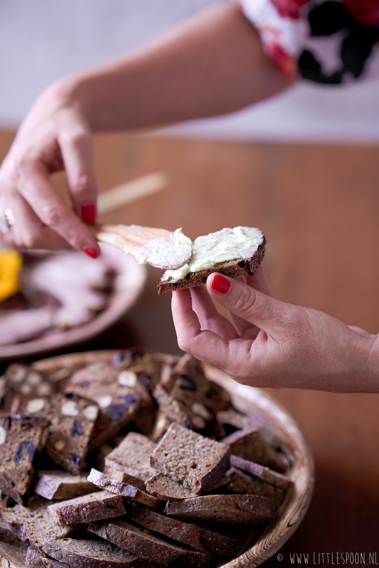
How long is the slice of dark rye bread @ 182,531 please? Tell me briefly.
7.4 cm or so.

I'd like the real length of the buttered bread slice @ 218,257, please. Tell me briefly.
7.3 cm, roughly.

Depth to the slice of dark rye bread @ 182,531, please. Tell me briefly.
Approximately 44.2 cm.

